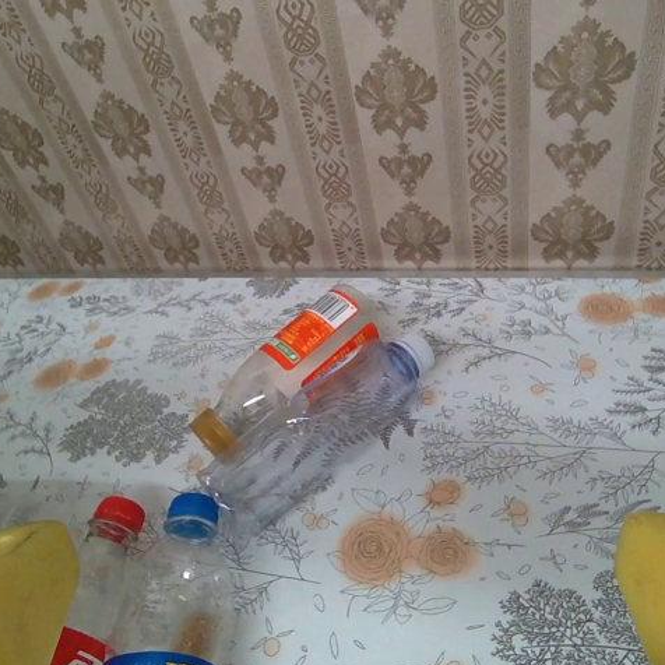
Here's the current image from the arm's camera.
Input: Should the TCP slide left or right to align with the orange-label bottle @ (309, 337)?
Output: left
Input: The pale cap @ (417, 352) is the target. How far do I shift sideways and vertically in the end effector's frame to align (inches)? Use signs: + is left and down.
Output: (-2.2, 4.1)
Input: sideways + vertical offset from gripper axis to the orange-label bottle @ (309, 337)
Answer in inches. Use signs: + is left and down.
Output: (0.8, 3.8)
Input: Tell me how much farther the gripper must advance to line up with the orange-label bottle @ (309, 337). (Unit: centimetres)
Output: 28.7
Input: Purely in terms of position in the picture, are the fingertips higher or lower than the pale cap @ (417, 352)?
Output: Lower
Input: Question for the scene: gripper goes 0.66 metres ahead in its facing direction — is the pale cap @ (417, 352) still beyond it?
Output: No
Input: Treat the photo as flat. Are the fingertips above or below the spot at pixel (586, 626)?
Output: Above
